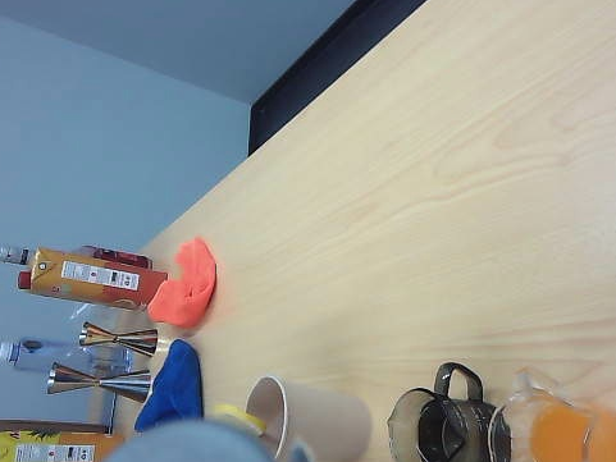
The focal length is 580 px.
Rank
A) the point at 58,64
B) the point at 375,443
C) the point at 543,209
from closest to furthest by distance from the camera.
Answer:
the point at 543,209, the point at 375,443, the point at 58,64

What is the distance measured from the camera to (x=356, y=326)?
56.2cm

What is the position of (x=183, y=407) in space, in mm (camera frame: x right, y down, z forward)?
(-174, 247, 812)

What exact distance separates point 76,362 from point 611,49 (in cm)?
104.8

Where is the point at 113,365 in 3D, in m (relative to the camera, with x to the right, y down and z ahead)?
(-0.397, 0.275, 1.183)

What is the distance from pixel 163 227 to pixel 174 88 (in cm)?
66.1

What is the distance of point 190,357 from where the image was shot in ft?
2.833

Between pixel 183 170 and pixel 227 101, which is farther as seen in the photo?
pixel 227 101

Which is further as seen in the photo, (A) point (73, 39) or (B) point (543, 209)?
(A) point (73, 39)

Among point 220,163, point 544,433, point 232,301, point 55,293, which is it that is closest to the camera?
point 544,433

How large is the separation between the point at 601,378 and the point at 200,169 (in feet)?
7.427

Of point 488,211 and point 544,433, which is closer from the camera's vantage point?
point 544,433

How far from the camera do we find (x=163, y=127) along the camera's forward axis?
8.035 ft

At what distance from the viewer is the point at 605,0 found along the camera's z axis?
40.5cm

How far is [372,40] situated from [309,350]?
5.676ft

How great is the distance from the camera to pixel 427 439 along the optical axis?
15.89 inches

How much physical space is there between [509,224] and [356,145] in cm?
23.7

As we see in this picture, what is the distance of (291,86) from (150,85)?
2.017 ft

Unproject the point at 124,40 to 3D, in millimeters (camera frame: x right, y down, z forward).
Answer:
(-737, -768, 2337)

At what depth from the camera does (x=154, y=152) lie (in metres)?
2.383

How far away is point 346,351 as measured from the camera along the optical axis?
56.7 cm

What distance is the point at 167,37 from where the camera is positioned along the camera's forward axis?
2334 mm

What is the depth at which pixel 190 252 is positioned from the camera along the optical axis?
3.207 ft
